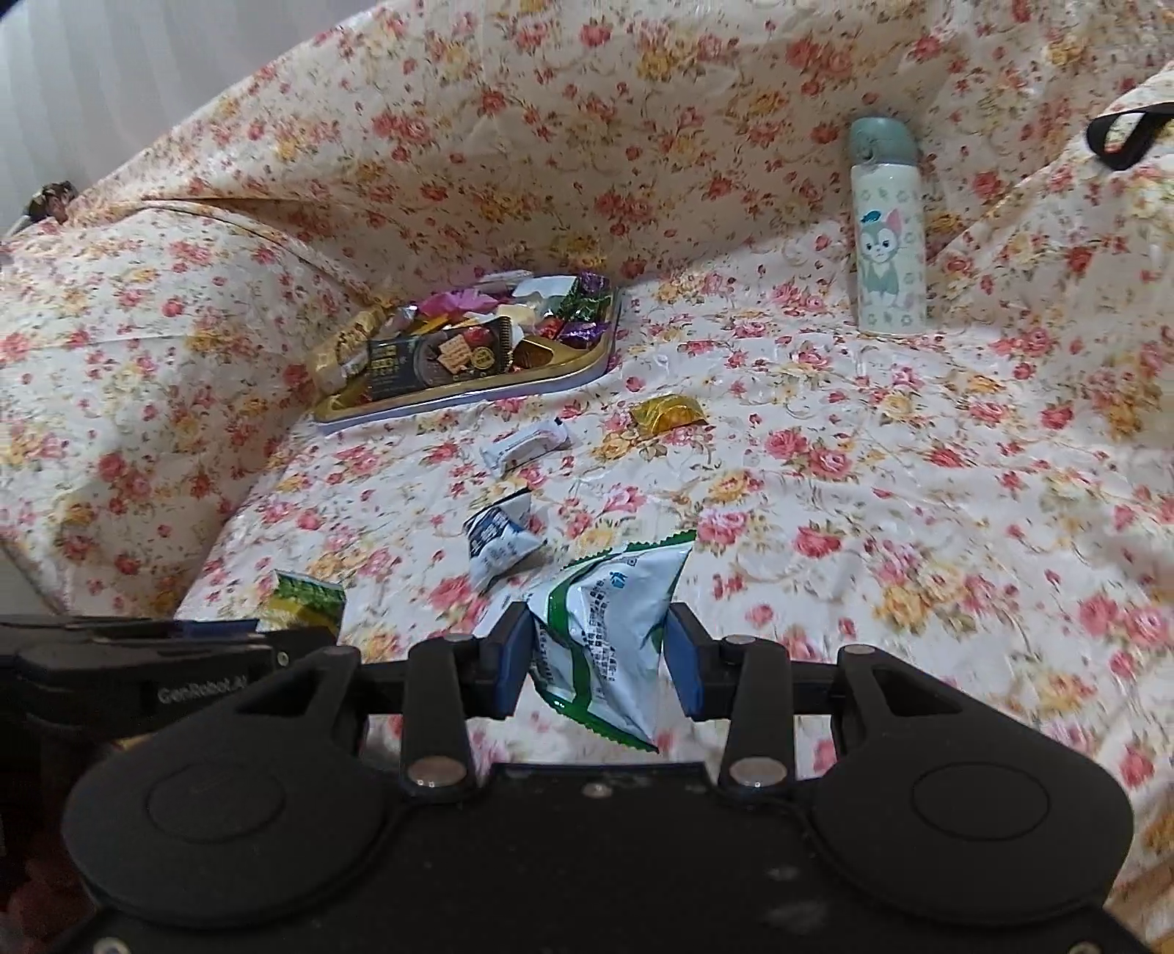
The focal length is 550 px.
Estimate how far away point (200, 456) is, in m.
0.437
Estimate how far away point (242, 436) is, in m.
0.489
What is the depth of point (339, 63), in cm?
38.0
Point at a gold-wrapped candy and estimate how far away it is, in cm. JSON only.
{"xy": [666, 412], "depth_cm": 38.5}
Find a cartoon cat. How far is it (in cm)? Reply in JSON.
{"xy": [878, 233], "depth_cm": 38.5}
